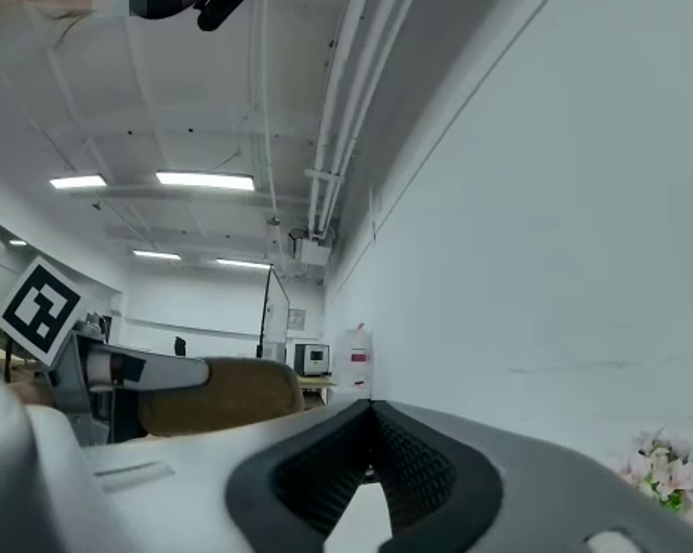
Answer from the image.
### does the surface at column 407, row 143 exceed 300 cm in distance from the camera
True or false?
False

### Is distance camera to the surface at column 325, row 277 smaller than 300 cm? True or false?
False

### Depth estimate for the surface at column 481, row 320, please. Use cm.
63.3 cm

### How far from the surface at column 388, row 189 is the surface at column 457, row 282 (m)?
1.263 m

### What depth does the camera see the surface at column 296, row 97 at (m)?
2.048 m

